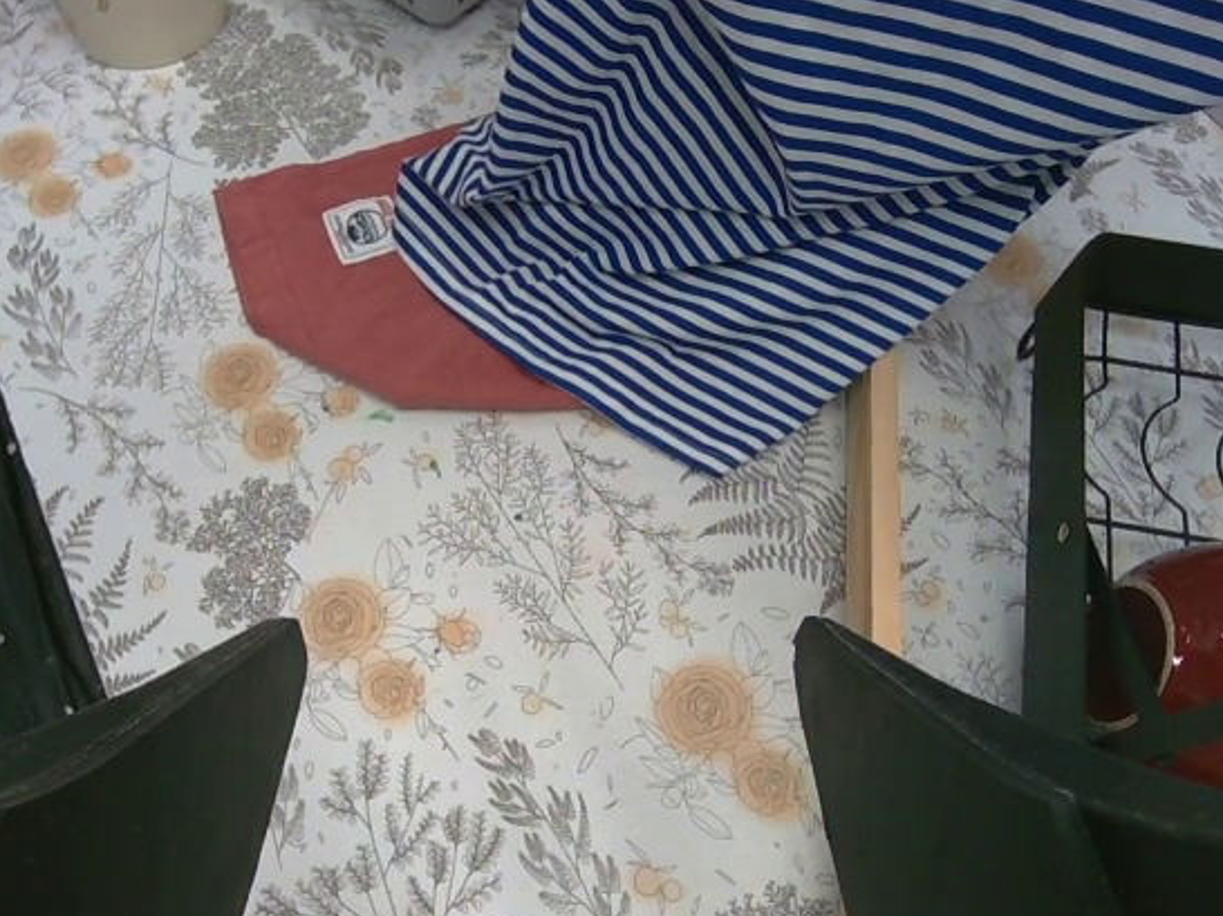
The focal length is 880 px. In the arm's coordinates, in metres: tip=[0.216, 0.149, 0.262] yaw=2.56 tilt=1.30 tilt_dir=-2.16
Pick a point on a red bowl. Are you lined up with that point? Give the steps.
Red bowl: at (1203, 652)
Going straight down, the gripper lands at: (546, 813)
Offset right in the picture ~ 0.230 m
Offset up in the picture ~ 0.042 m
Picture right, in the arm's axes = (cos(yaw), sin(yaw)) = (cos(2.56), sin(2.56)) = (-0.836, 0.549)
Picture up, in the arm's axes = (-sin(yaw), cos(yaw)) = (-0.549, -0.836)
Move = offset right * picture right + offset up * picture up = 0.230 * (-0.836, 0.549) + 0.042 * (-0.549, -0.836) = (-0.215, 0.091) m
Goal = tip + move = (0.216, 0.149) + (-0.215, 0.091) = (0.001, 0.240) m
Length of the move = sqrt((-0.215)**2 + 0.091**2) = 0.233 m
Lined up (within 0.02 m)? 0.233 >= 0.02, so no
